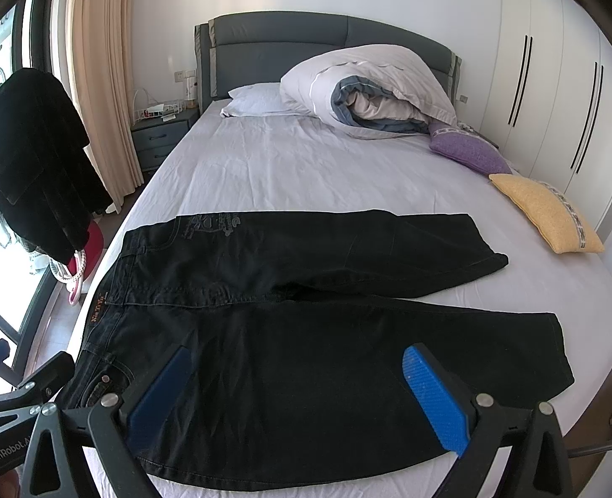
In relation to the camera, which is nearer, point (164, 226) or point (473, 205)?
point (164, 226)

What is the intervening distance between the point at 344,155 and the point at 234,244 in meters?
0.536

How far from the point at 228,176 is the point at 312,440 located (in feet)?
1.927

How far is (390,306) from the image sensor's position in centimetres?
33.2

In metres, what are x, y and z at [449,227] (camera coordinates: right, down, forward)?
(0.319, -0.053, 0.513)

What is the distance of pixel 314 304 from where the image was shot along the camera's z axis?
32.0 cm

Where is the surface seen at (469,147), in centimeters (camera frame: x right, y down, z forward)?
(73.5, -47.0, 93.2)

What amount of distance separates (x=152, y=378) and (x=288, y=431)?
192 millimetres

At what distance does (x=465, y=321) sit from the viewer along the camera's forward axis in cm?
31.5

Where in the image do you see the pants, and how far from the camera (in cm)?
(296, 336), 28.7 cm

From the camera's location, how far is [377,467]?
0.175 metres

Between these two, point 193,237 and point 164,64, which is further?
point 164,64

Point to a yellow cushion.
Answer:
(548, 214)

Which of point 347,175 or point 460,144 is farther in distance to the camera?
point 460,144

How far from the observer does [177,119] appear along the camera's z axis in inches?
59.13

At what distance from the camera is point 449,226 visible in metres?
0.516

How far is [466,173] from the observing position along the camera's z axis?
33.79 inches

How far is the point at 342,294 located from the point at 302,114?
1.167 m

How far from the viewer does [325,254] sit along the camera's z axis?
402mm
